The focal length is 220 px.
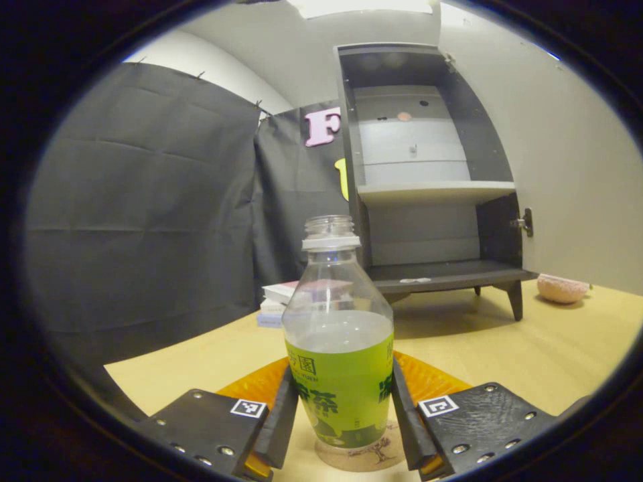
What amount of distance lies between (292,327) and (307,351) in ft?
0.052

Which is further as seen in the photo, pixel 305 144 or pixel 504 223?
pixel 305 144

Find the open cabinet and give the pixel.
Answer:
[432,194]

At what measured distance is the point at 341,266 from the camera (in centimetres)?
10.7

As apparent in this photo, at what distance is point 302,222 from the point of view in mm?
1121

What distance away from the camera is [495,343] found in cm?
28.1

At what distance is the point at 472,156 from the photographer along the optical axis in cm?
52.0

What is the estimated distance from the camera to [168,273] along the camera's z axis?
686 mm

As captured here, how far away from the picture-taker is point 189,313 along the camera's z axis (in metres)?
0.725

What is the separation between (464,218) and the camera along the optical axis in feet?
1.989

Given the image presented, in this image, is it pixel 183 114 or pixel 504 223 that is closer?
pixel 504 223

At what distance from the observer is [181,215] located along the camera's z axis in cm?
78.2

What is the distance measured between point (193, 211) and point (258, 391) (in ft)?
3.186

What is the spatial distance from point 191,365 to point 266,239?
0.906m

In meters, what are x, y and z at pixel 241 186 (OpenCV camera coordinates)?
(-0.470, -0.360, 1.154)

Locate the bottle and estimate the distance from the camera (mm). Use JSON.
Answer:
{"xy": [338, 335], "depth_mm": 90}

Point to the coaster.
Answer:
[372,454]

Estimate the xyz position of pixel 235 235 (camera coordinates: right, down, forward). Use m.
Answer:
(-0.455, -0.035, 1.067)

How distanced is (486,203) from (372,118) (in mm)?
558
